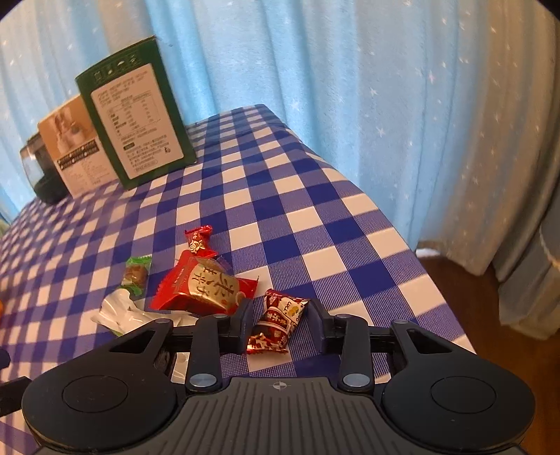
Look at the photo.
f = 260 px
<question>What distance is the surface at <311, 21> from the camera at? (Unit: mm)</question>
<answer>I'd estimate 438 millimetres.</answer>
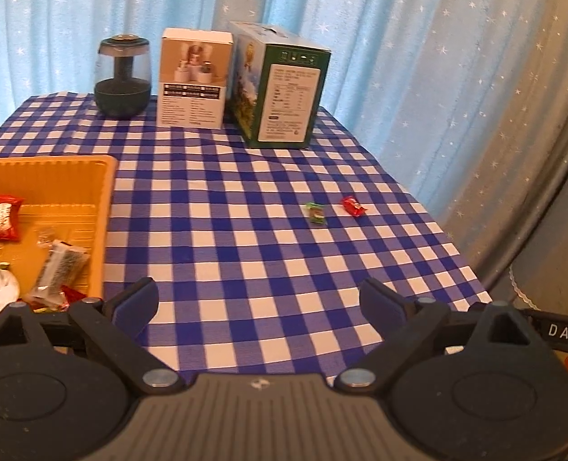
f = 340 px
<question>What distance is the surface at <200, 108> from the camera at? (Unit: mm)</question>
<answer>I'd estimate 614 millimetres.</answer>
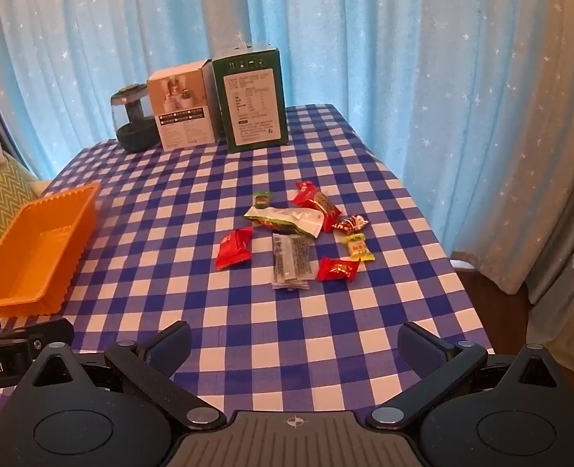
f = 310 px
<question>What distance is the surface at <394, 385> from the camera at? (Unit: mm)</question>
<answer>I'd estimate 262 millimetres.</answer>
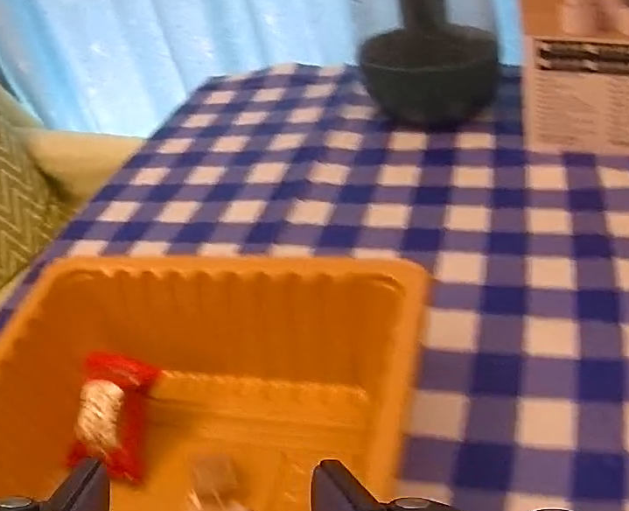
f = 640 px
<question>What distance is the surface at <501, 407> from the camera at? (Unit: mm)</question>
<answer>I'd estimate 312 millimetres.</answer>
